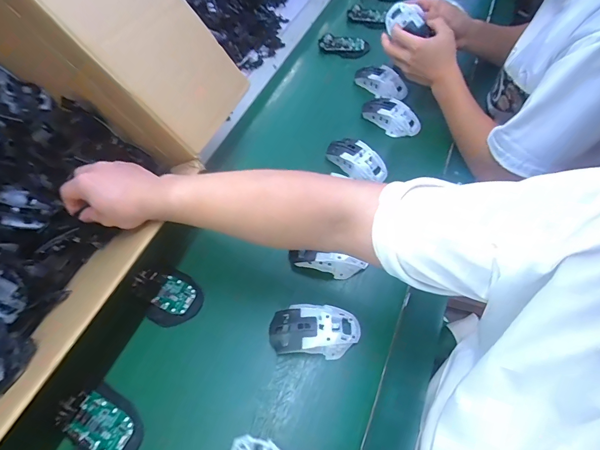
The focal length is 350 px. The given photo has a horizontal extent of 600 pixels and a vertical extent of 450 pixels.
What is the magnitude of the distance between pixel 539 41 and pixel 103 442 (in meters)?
0.79

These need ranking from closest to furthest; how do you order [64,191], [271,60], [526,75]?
[64,191] < [526,75] < [271,60]

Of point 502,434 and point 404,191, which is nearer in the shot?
point 502,434

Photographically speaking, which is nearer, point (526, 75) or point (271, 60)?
point (526, 75)

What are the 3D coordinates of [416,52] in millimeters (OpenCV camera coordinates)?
(203, -300, 600)

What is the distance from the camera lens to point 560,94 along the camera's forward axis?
0.44m

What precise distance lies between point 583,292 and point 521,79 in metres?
0.45

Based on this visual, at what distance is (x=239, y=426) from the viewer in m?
0.53

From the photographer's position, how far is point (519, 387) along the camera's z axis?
0.26 metres

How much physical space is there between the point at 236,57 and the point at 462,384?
76.7 centimetres

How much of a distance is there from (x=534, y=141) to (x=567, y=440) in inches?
15.56

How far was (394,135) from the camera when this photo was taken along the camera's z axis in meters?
0.65

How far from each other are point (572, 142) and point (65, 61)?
0.66m

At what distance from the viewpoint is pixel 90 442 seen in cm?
40.2

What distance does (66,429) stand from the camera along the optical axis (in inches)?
16.05

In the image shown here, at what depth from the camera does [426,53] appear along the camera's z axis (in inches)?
23.33

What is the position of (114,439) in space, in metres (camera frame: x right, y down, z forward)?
(-0.216, 0.250, 0.403)

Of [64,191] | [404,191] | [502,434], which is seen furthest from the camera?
[64,191]

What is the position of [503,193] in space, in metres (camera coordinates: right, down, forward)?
(0.168, -0.027, 0.287)

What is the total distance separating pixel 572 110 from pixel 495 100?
0.662 ft

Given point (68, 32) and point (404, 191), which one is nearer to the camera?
point (404, 191)

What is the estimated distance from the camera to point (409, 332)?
472 mm

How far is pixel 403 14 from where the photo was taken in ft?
2.09
